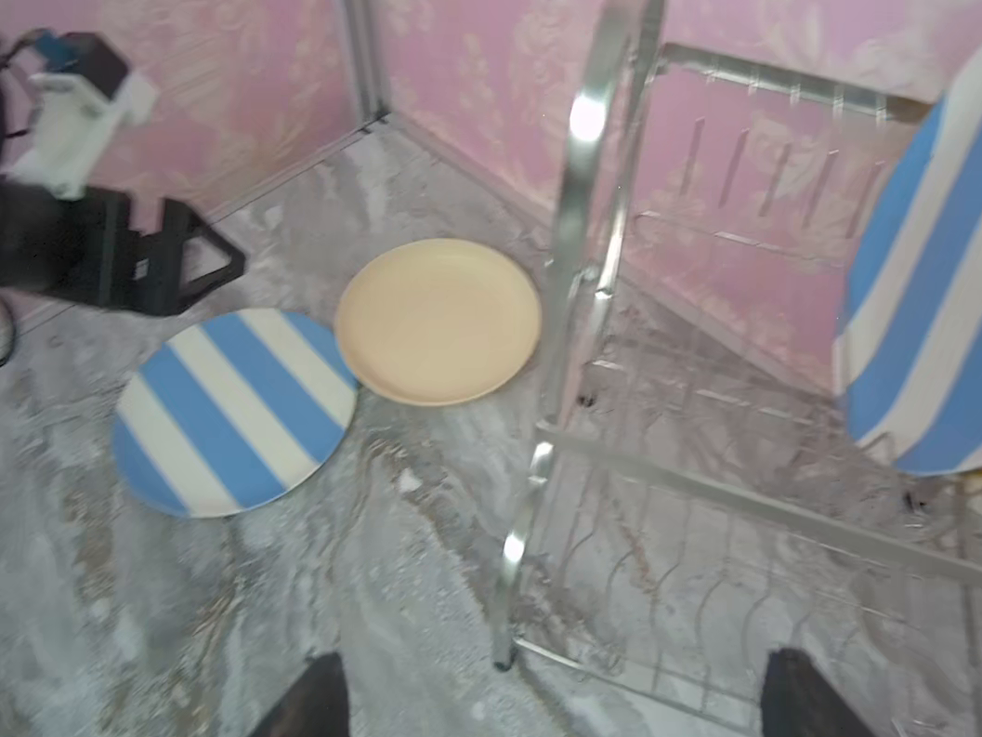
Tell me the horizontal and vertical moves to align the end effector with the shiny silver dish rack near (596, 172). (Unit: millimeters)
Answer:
Jog 18 mm to the right and 33 mm up.
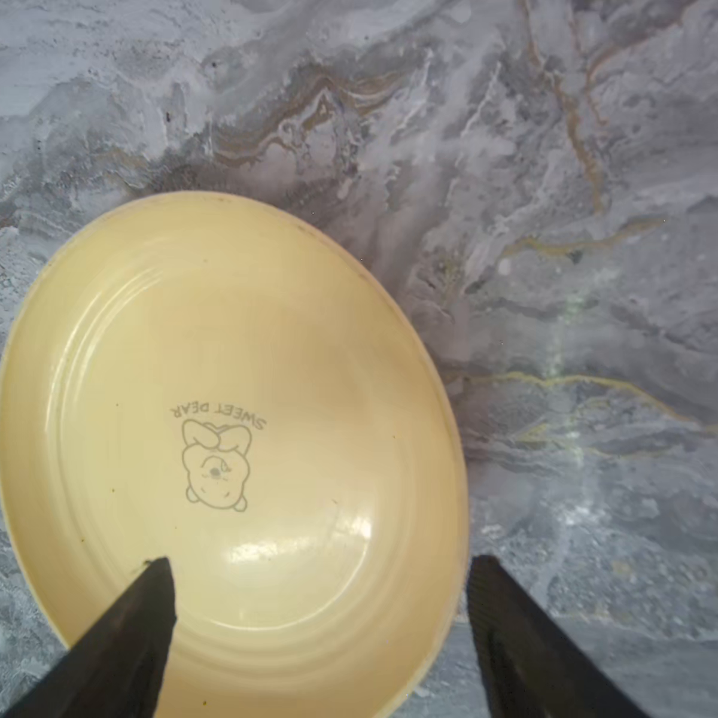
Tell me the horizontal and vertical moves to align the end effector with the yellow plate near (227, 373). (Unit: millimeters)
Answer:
Jog 37 mm to the left and 3 mm up.
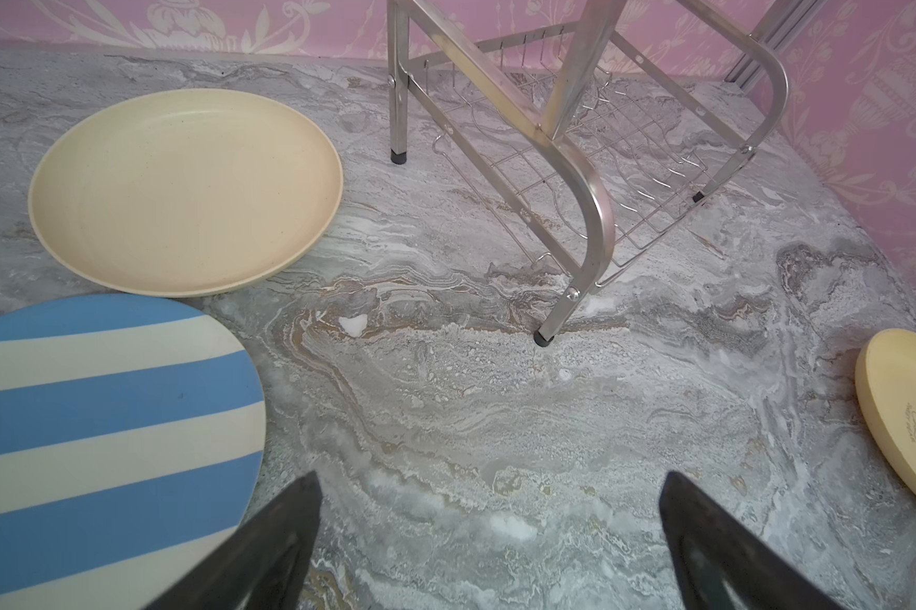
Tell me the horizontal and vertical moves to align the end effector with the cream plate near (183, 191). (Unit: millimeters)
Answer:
Jog 249 mm to the left and 27 mm up.
